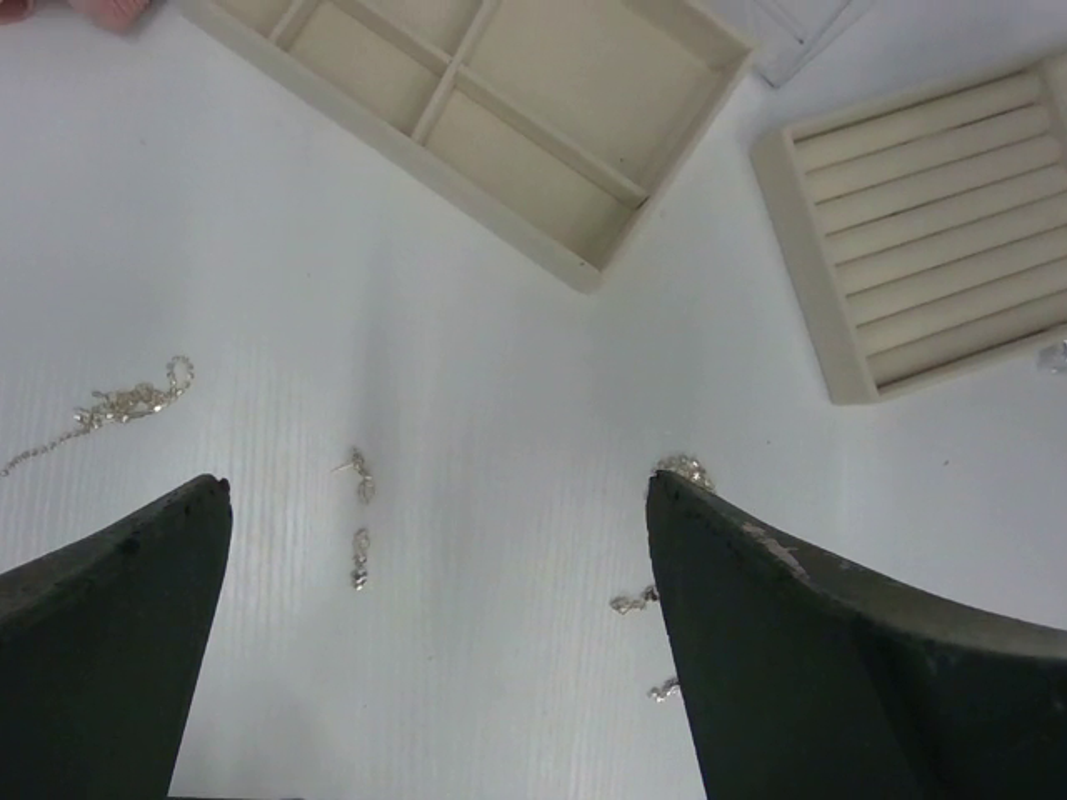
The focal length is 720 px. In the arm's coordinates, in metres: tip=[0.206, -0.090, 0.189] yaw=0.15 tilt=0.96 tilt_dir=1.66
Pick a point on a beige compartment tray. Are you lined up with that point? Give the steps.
Beige compartment tray: at (539, 100)
Where the gripper would land if lowered vertically: (406, 474)
Error right in the image ≈ 0.063 m
Error up in the image ≈ 0.174 m
Image right, in the arm's axes = (cos(yaw), sin(yaw)) = (cos(0.15), sin(0.15)) = (0.989, 0.149)
Image up, in the arm's axes = (-sin(yaw), cos(yaw)) = (-0.149, 0.989)
Move = error right × image right + error up × image up = 0.063 × (0.989, 0.149) + 0.174 × (-0.149, 0.989) = (0.036, 0.181) m
Goal = tip + move = (0.206, -0.090) + (0.036, 0.181) = (0.242, 0.091) m
Distance to move = √(0.036² + 0.181²) = 0.185 m
Lined up (within 0.02 m)? 0.185 ≥ 0.02, so no
